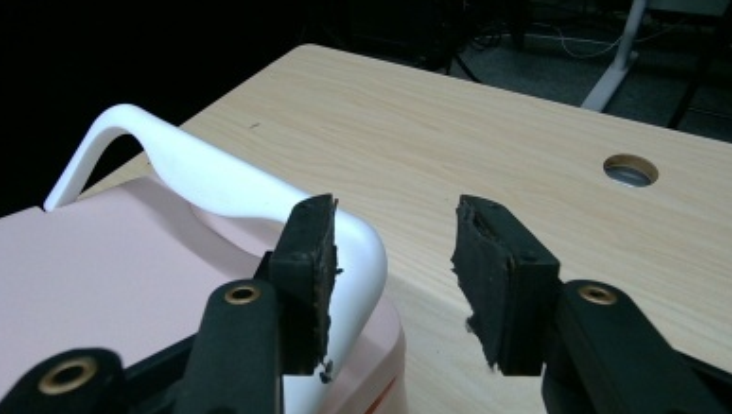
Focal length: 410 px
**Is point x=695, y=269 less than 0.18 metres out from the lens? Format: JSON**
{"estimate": false}

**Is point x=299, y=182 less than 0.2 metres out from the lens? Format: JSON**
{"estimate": false}

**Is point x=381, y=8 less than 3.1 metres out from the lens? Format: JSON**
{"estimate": true}

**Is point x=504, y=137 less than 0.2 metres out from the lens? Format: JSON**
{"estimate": false}

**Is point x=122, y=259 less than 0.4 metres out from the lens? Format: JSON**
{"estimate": true}

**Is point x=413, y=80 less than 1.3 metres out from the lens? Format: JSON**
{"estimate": true}

